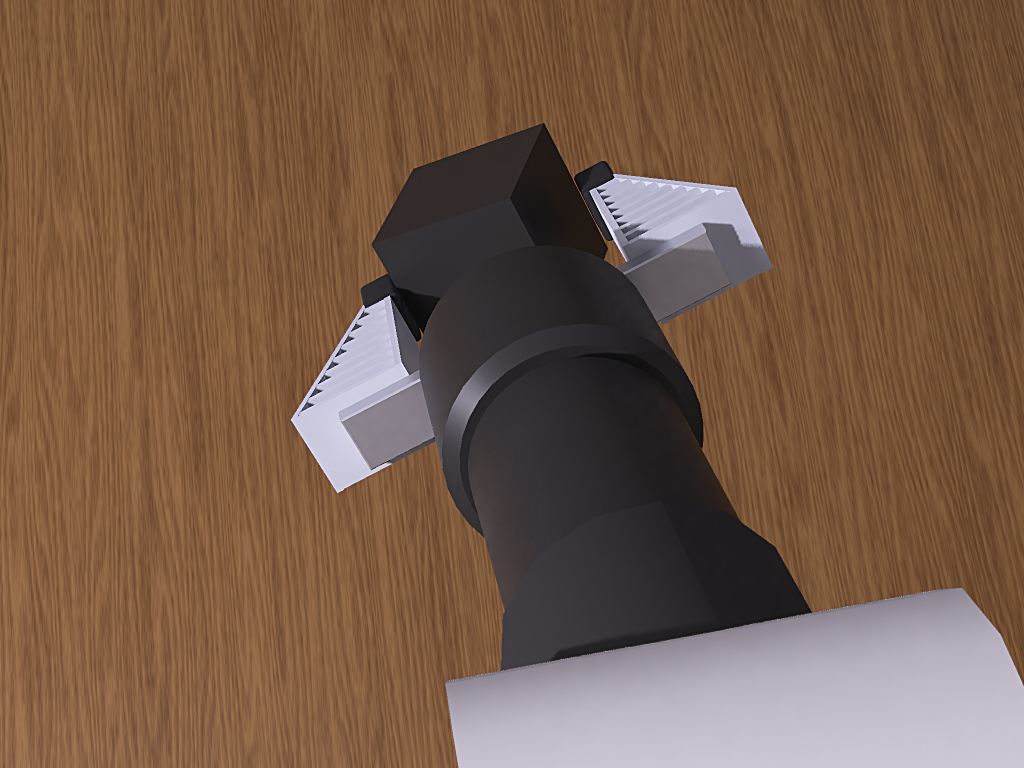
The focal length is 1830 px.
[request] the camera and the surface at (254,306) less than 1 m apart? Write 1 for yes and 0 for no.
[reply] 0
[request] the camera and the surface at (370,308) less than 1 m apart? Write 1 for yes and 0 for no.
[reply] 1
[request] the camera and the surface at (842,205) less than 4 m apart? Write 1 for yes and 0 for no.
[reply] 1
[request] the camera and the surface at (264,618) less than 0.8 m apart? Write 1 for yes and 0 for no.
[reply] 0
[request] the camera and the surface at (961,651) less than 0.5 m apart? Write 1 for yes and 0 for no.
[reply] 1
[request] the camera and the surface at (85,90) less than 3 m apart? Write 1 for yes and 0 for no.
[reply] 1
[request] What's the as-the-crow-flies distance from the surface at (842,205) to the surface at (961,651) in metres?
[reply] 1.44 m
